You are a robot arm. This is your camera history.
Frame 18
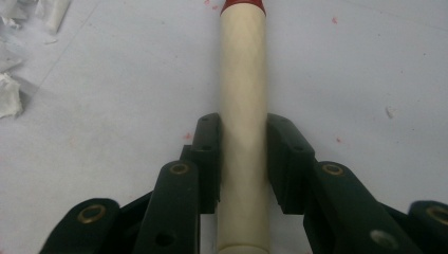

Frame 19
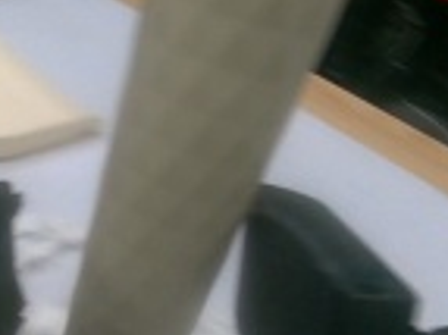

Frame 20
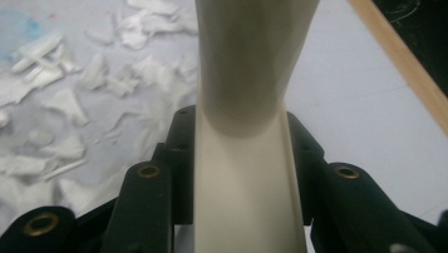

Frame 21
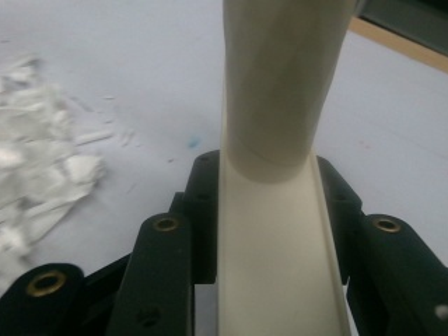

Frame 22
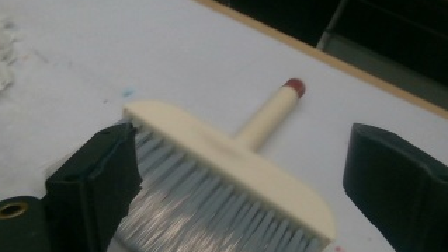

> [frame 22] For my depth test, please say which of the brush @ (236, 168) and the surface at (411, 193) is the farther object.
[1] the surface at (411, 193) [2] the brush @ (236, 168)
[2] the brush @ (236, 168)
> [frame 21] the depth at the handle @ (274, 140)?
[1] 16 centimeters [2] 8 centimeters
[2] 8 centimeters
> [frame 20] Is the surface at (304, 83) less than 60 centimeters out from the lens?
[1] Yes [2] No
[1] Yes
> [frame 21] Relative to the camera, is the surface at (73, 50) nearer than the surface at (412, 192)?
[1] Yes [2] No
[2] No
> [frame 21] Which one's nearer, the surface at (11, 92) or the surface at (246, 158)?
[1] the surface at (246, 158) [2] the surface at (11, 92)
[1] the surface at (246, 158)
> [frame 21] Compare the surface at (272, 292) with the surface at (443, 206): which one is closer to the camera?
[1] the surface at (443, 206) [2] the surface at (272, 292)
[2] the surface at (272, 292)
